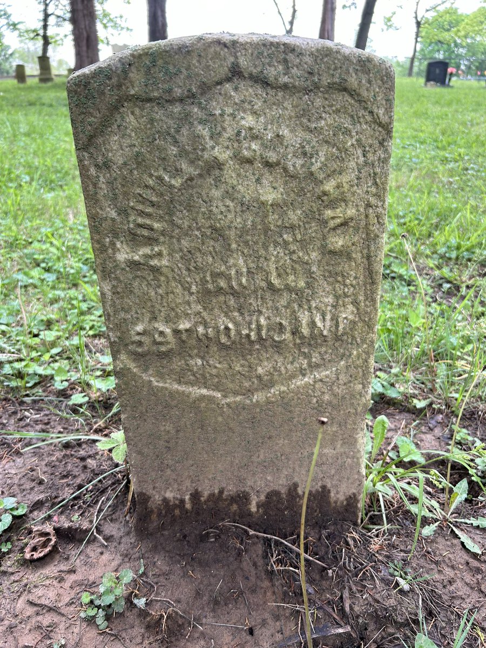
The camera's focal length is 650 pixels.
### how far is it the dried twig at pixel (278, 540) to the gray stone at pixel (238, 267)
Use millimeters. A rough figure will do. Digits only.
291

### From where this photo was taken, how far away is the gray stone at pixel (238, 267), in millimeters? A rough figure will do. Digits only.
578

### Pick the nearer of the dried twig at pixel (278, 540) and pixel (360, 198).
pixel (360, 198)

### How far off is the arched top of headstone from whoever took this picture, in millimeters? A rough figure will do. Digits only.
517

